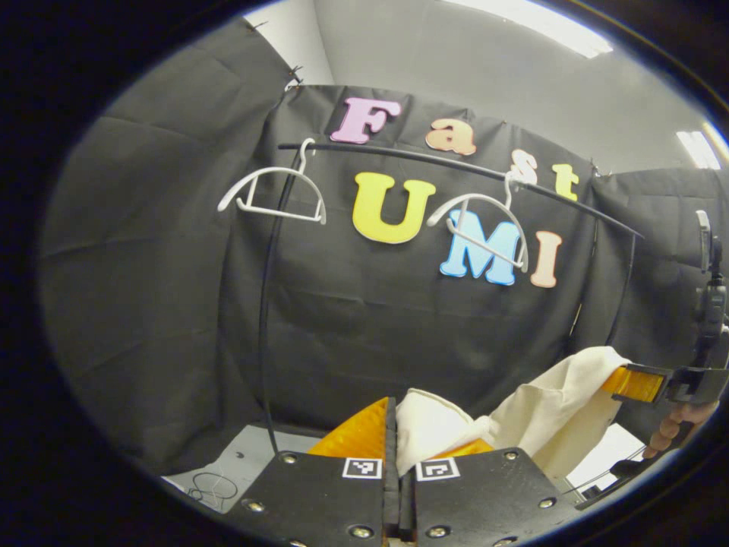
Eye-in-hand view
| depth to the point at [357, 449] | 3.2in. |
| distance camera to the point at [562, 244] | 37.1in. |
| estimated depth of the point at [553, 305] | 38.1in. |
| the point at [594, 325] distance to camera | 33.0in. |
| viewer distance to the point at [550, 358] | 39.4in. |
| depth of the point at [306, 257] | 38.3in. |
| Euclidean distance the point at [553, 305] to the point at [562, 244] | 14.8in. |
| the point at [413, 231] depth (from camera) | 38.3in. |
